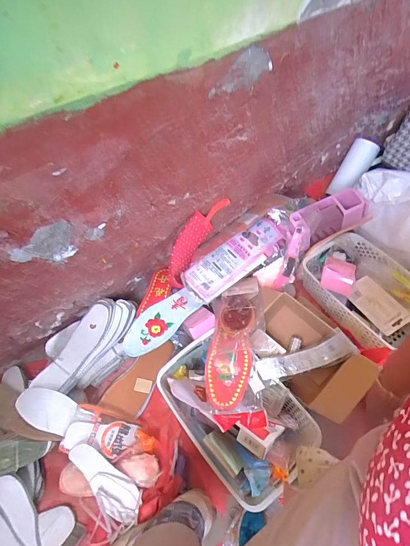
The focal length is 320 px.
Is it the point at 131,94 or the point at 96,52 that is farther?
the point at 131,94

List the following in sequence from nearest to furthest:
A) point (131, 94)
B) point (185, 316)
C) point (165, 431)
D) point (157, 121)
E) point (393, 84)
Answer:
point (131, 94), point (157, 121), point (165, 431), point (185, 316), point (393, 84)

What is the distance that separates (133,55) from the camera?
0.448 meters

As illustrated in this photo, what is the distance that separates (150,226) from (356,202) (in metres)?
0.521

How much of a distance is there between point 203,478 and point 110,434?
202mm

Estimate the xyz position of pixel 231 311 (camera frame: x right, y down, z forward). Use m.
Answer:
(0.059, 0.084, 0.701)

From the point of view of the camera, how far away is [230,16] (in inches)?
19.37

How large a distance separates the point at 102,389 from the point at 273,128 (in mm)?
713

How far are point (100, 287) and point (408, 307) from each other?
28.75 inches

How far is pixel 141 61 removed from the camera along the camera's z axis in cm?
46.0

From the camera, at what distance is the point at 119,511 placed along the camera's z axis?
595 mm

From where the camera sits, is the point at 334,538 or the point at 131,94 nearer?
the point at 334,538

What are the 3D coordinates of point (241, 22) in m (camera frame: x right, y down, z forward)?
(0.059, -0.409, 0.513)

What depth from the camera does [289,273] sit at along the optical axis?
2.584ft

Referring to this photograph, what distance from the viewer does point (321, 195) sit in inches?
41.37

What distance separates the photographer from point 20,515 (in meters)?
0.586

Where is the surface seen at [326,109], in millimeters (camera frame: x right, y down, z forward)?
(302, -407, 779)

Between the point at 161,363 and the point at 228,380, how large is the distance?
19.6cm

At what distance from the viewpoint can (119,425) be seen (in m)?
0.656

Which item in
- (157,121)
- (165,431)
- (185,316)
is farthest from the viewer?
(185,316)

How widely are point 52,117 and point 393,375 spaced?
0.636 meters

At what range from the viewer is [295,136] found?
78.8cm
